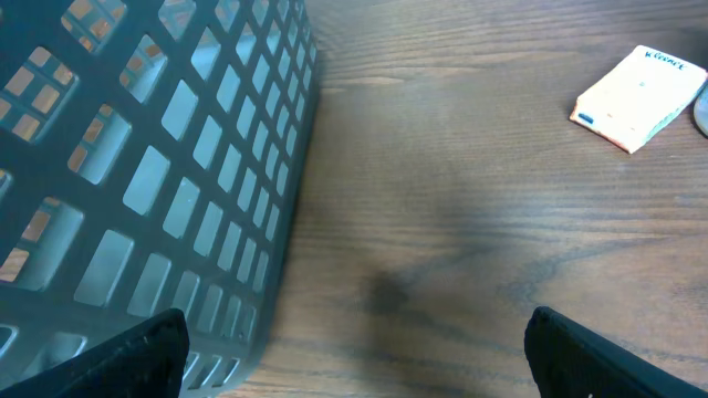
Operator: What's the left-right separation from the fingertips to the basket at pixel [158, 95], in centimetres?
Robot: left: 7.5
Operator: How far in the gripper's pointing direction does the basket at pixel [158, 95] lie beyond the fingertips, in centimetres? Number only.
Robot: 7.0
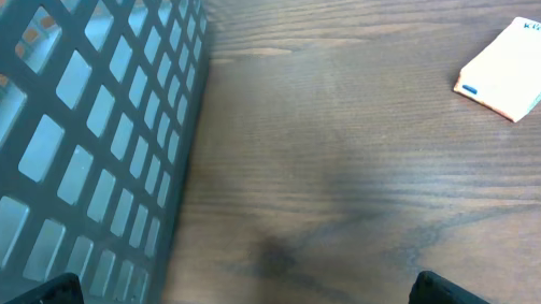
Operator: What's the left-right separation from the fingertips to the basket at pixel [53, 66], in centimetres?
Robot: left: 7.5
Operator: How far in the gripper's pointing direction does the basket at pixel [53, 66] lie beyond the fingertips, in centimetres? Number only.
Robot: 7.0
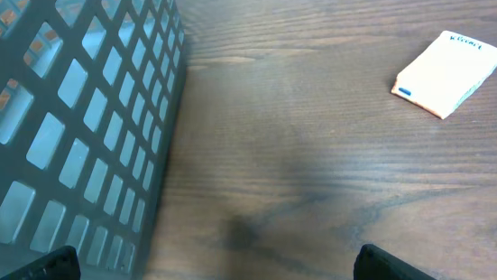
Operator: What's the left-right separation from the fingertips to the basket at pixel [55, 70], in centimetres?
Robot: left: 7.5
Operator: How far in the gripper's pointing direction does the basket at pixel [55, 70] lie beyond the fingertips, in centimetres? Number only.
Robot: 7.0
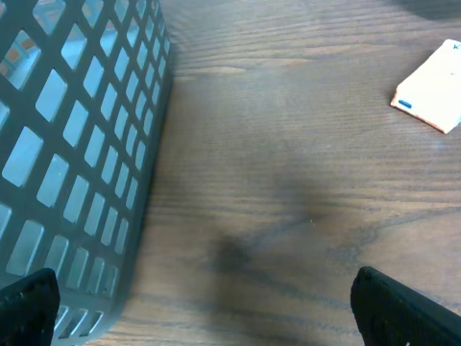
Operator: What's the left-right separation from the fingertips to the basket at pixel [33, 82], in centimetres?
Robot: left: 7.5
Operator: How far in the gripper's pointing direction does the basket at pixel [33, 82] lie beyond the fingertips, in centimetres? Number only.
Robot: 7.0
